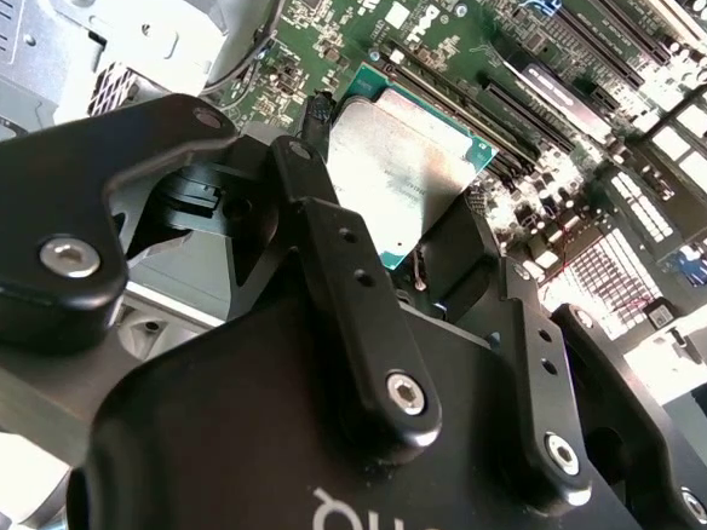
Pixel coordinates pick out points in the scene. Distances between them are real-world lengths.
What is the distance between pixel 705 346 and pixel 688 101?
19.2 centimetres

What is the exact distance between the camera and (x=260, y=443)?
0.062 meters

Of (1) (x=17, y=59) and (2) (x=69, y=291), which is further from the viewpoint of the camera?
(1) (x=17, y=59)

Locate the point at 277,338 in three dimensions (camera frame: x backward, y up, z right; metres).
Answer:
(-0.076, -0.012, -0.012)

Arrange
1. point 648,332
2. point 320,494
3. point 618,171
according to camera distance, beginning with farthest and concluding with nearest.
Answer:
point 618,171 > point 648,332 > point 320,494

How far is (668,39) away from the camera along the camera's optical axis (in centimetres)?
32.4

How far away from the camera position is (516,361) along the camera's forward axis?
9.3 centimetres

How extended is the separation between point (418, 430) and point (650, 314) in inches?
12.08

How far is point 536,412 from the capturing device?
0.081m

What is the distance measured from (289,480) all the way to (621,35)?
0.376 m

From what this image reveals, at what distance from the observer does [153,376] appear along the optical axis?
63 mm

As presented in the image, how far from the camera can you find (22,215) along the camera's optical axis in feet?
0.216

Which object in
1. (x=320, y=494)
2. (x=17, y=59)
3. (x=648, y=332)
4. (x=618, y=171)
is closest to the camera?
(x=320, y=494)

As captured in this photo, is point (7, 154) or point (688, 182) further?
point (688, 182)

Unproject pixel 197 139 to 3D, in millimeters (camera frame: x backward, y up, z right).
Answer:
(-100, 26, -32)

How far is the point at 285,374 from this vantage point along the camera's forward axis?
72 millimetres

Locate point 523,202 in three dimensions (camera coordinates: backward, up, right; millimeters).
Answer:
(-414, 54, 147)

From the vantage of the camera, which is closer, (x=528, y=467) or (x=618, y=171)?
(x=528, y=467)

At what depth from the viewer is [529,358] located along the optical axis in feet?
0.302

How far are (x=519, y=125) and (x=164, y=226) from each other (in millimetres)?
322

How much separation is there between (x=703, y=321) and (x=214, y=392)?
320mm

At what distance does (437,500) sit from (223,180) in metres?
0.081

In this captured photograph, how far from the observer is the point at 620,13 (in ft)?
1.033
